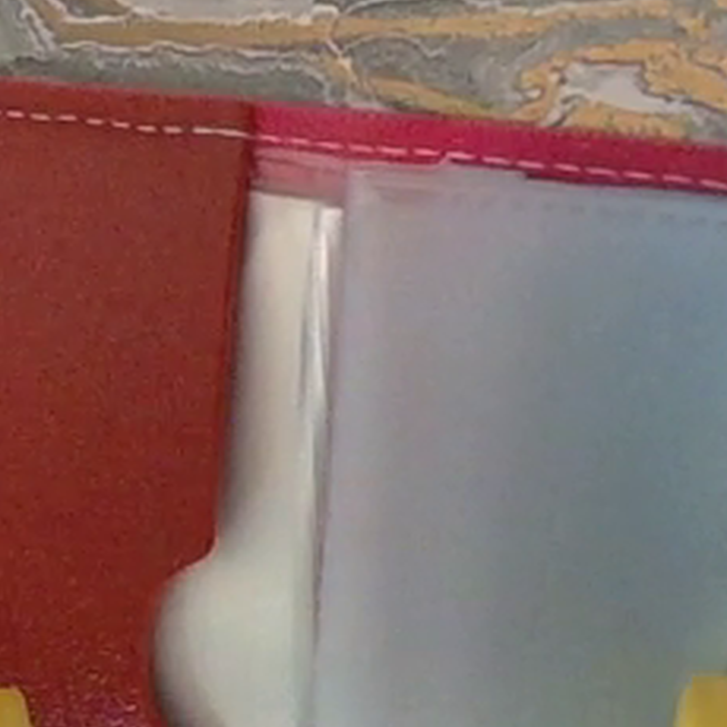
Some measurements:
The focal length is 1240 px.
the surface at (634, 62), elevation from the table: 0.0 inches
